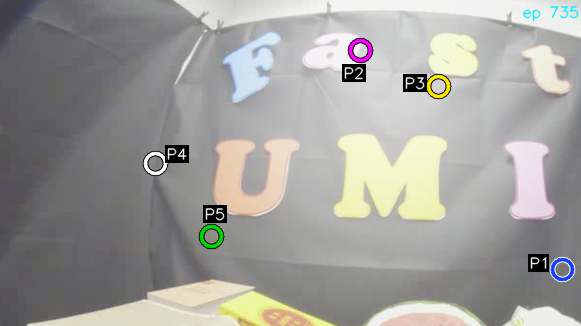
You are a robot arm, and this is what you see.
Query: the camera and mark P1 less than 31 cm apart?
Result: No.
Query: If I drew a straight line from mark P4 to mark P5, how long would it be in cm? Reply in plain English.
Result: In the real scene, mark P4 and mark P5 are separated by 42.8 cm, point to point.
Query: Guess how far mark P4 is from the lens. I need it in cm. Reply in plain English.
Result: Along the camera's viewing axis, mark P4 is 120.5 cm out.
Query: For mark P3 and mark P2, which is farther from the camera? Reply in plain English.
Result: Seen from the camera, of mark P3 and mark P2 the further one is mark P2.
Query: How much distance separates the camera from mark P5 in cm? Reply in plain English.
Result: The camera is separated from mark P5 by 108.8 cm.
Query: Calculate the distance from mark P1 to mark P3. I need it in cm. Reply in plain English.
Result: Mark P3 lies at a distance from mark P1 of about 86.0 cm.
